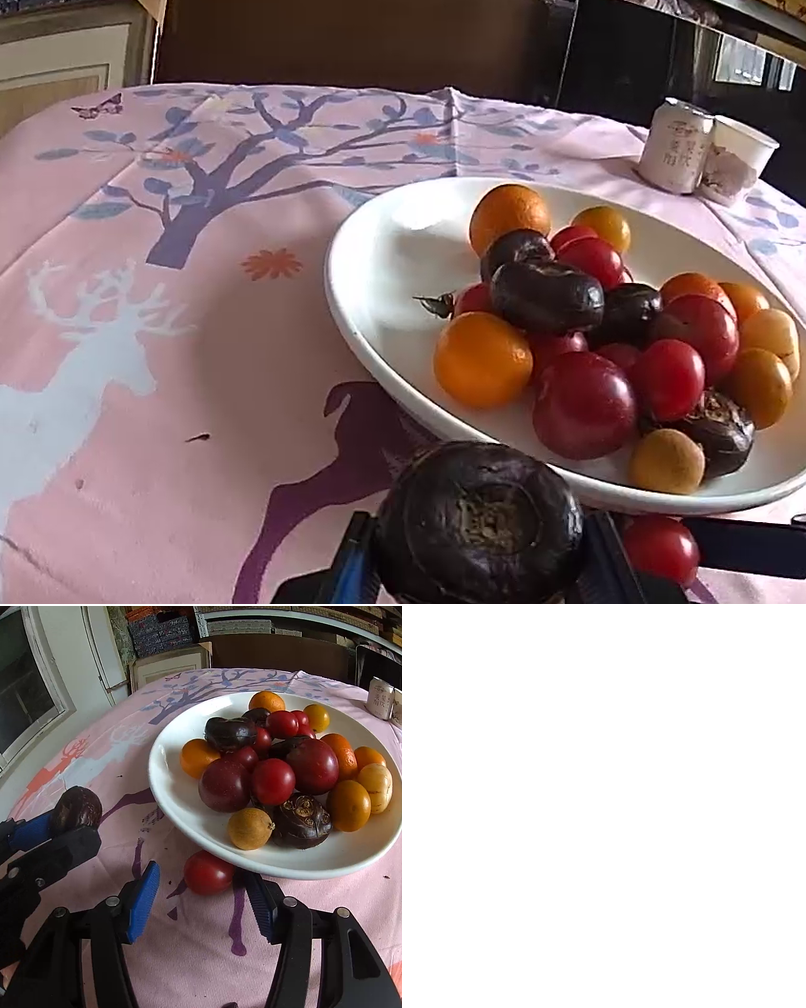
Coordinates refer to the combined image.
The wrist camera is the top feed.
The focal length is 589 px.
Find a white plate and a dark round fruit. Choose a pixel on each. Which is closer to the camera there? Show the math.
White plate: at (383, 254), depth: about 28.1 cm
Dark round fruit: at (479, 551), depth: about 10.7 cm
Comparison: 10.7 < 28.1
Closer: dark round fruit
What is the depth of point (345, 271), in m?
0.242
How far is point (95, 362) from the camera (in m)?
0.211
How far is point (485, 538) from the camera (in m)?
0.108
